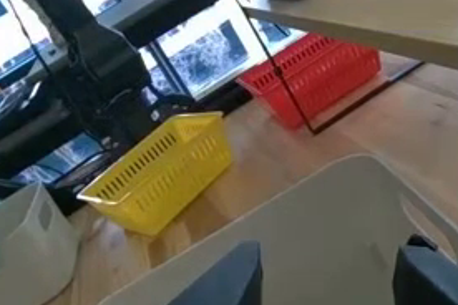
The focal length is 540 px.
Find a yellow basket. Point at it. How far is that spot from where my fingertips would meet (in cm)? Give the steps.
Where the fingertips would meet: pixel (331, 263), depth ≈ 10.9 cm
Yellow basket: pixel (176, 161), depth ≈ 55.5 cm
Ahead = object depth - fingertip depth = 55.5 - 10.9 = 44.6 cm
Right of the fingertips ≈ -11.6 cm
Down from the fingertips ≈ -2.9 cm
Total distance = sqrt(ahead^2 + right^2 + down^2) = sqrt(44.6^2 + (-11.6)^2 + (-2.9)^2) = 46.2 cm
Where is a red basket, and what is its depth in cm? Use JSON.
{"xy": [327, 67], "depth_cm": 58.1}
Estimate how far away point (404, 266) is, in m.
0.097
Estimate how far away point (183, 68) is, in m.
2.774
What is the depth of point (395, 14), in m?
0.268
